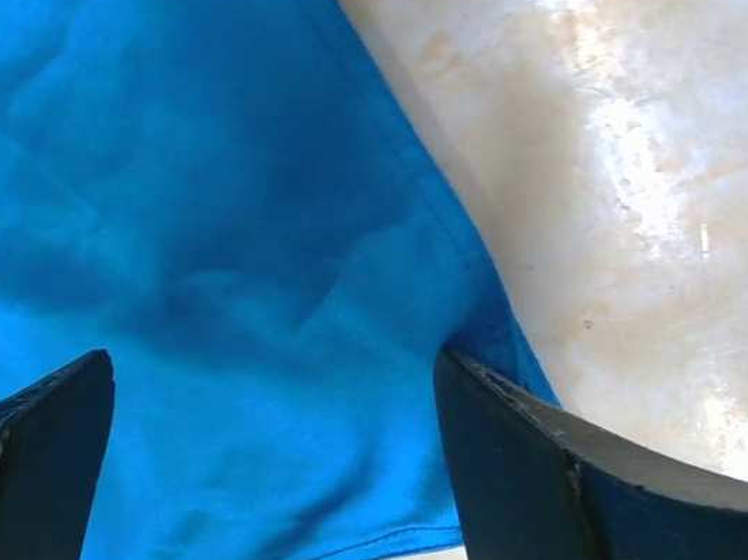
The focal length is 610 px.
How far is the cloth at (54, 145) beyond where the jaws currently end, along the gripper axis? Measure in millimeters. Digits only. 42
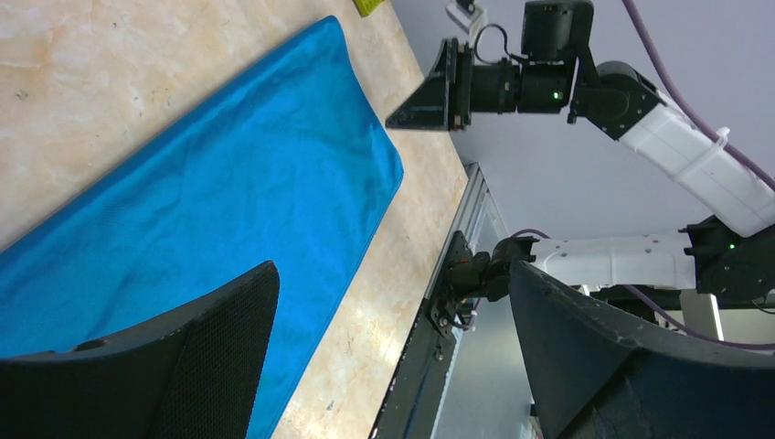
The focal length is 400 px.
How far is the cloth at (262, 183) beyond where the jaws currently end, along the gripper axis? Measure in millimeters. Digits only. 190
